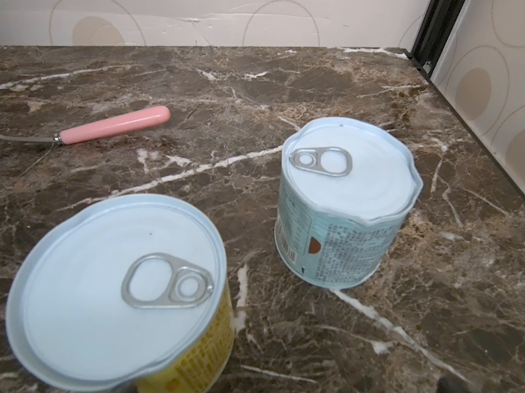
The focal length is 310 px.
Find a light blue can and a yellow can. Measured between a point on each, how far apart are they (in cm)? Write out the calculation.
Light blue can: at (351, 184), depth ≈ 15.4 cm
Yellow can: at (115, 310), depth ≈ 10.9 cm
Gap across the image ≈ 10.5 cm
Depth gap = 15.4 - 10.9 = 4.5 cm
Distance = sqrt(gap across the image^2 + depth gap^2) = sqrt(10.5^2 + 4.5^2) = 11.4 cm
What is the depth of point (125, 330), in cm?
10.6
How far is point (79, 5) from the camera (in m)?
0.345
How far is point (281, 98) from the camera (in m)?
0.306
